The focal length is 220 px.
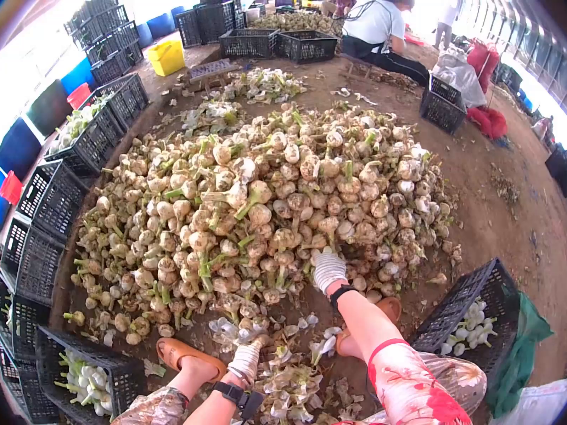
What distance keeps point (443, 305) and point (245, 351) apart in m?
0.726

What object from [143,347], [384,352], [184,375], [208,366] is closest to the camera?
[384,352]

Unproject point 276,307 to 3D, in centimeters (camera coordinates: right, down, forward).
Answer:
(-2.1, 29.6, 63.5)

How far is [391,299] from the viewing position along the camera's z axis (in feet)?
2.010

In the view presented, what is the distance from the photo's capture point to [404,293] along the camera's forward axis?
665 millimetres

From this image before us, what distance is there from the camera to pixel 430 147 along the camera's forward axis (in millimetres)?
1116

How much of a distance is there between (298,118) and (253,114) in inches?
20.16

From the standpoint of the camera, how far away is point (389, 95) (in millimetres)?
1333

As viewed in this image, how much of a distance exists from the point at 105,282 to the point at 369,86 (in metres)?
2.007

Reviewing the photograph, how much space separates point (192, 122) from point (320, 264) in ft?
3.272

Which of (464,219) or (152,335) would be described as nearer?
(152,335)

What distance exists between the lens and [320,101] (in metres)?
1.233

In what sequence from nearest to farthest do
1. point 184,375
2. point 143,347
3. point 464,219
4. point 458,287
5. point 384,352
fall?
1. point 384,352
2. point 184,375
3. point 143,347
4. point 458,287
5. point 464,219

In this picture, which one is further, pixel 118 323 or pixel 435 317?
pixel 435 317

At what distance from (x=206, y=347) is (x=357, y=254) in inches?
22.70

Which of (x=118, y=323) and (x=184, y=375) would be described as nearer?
(x=184, y=375)

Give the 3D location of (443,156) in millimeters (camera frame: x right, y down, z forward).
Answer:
(1017, -376, 1089)

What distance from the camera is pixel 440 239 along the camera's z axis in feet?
2.595

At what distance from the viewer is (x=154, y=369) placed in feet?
1.676

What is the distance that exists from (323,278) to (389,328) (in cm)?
23.6

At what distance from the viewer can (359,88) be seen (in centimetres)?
135.8

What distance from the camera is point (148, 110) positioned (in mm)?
1047

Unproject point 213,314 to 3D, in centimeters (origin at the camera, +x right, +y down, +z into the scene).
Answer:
(-22.3, 32.2, 61.6)
